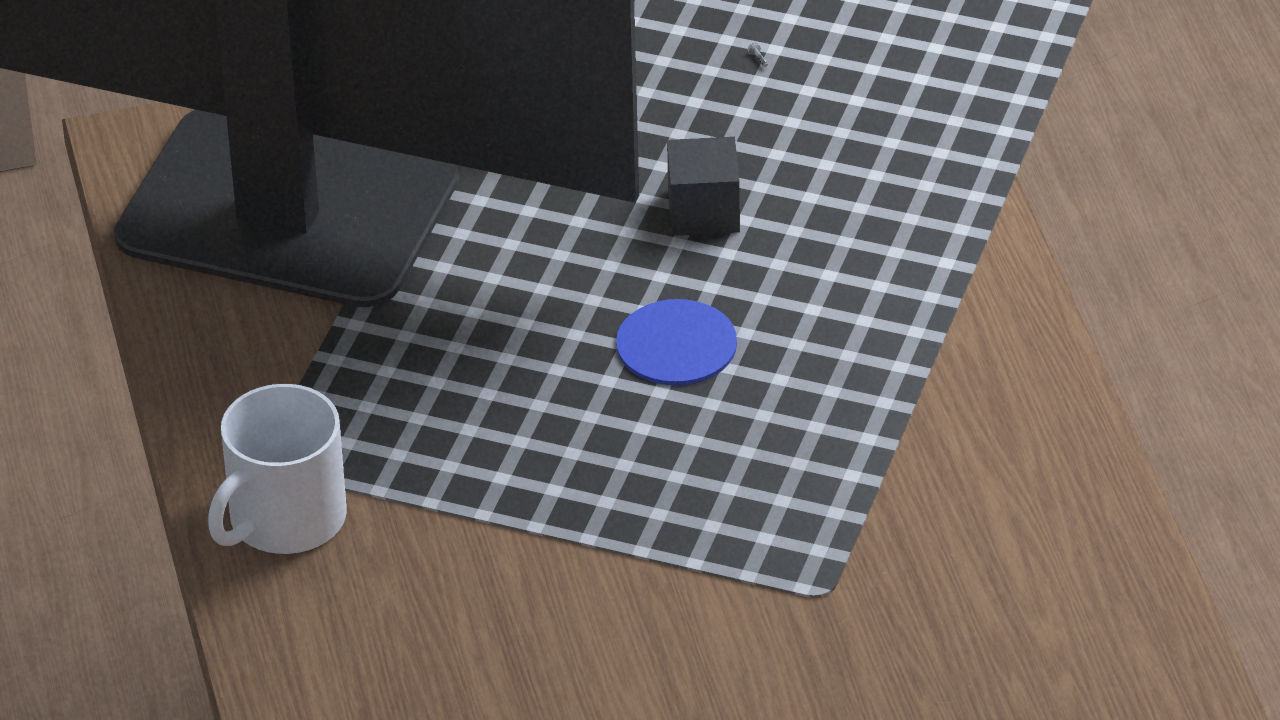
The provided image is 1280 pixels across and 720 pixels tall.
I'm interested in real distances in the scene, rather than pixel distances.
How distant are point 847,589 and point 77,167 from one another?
2.343 feet

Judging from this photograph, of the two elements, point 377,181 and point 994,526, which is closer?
point 994,526

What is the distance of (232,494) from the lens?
352.3 cm

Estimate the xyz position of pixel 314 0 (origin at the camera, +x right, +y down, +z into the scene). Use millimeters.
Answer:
(-229, -253, 3638)

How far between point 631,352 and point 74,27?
470 mm

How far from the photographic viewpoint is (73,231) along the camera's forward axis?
4812 mm

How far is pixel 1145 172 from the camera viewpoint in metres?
4.843

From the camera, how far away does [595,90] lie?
360.7cm

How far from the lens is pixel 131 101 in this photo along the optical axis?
4.946m

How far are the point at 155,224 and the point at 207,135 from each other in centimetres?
10.4

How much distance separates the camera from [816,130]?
12.620 ft

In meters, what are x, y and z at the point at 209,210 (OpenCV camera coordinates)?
(-0.314, -0.109, 3.779)

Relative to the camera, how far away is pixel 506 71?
362.3cm

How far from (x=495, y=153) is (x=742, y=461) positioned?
292 millimetres

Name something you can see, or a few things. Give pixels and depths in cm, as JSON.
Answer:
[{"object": "monitor", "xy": [341, 120], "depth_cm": 370.8}, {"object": "mug", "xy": [280, 471], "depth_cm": 348.0}]

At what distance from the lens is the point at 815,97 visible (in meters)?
3.874

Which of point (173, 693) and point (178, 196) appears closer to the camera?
point (178, 196)
